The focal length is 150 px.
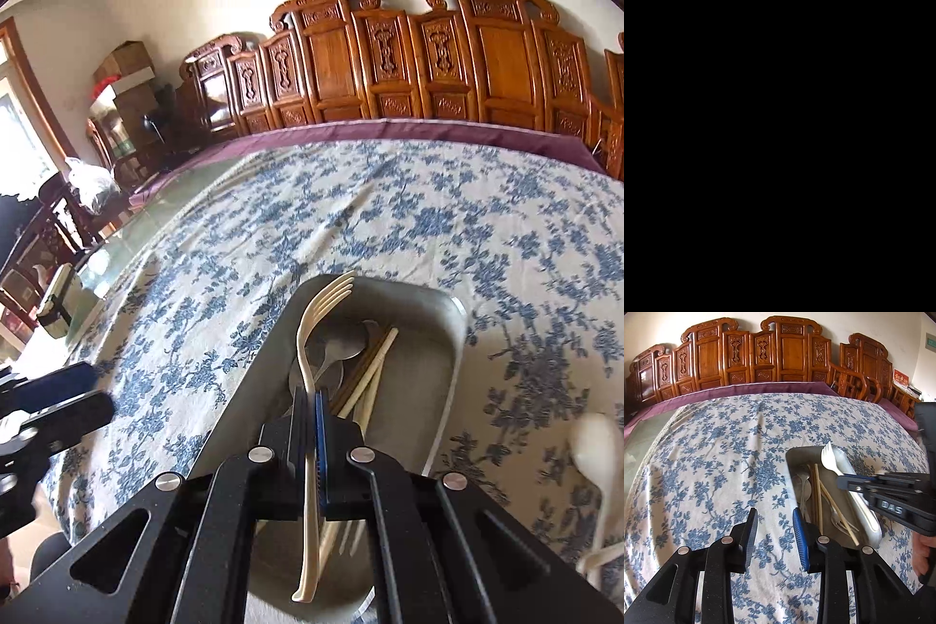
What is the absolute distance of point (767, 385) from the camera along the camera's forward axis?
1.003 metres

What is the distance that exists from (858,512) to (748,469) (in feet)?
0.769

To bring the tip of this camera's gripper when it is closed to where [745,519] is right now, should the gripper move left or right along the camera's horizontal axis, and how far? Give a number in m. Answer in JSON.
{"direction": "left", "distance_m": 0.054}

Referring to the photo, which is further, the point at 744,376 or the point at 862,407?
the point at 744,376

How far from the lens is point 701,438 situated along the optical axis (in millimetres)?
377

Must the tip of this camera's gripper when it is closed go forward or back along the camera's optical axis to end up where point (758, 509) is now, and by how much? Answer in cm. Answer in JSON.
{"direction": "forward", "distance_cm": 12.0}

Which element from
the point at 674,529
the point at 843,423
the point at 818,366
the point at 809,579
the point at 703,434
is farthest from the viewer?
the point at 818,366

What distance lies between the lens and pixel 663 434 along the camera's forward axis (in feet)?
1.304

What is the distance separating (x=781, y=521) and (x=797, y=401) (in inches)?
18.86

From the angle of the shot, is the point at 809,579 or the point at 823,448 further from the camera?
the point at 823,448

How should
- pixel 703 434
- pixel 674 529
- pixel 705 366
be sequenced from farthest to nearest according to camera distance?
pixel 705 366 → pixel 703 434 → pixel 674 529

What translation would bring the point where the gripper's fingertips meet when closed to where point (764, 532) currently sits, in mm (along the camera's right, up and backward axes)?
(-21, -63, -94)

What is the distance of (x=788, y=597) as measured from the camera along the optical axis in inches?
5.99

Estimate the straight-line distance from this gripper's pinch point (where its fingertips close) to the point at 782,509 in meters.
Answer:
0.127

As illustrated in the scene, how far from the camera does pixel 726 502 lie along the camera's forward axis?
0.253 meters

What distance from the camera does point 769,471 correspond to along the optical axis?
1.006 feet

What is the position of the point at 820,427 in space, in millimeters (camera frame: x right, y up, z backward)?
(124, 122, -428)

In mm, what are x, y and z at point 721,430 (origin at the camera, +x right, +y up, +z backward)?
(-170, 114, -404)

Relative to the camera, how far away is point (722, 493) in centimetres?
26.6

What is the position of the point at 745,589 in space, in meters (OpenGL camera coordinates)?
(-0.050, -0.176, -0.157)

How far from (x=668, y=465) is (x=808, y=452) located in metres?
0.345

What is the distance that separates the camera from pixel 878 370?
1.043 meters

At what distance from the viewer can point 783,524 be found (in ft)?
0.767

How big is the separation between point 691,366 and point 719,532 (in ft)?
4.490

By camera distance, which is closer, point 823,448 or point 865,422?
point 823,448

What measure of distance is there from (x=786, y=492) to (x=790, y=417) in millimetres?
284

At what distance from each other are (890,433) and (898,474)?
449mm
